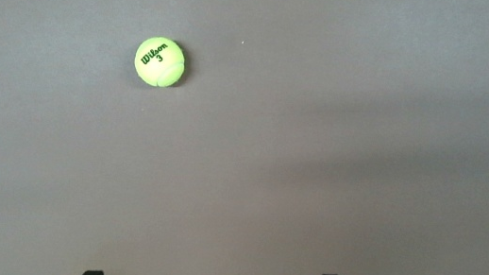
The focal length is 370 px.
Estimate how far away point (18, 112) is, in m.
0.563
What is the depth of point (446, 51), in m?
0.549
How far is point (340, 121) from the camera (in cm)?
57.0
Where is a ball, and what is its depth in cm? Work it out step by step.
Location: (160, 62)
Edges: (134, 62), (184, 62)
Size in the image = 184 − 134 = 50 px
Real size ≈ 6.8 cm
Distance = focal length × real size / size in the image = 370 × 6.8 / 50 = 50.3 cm
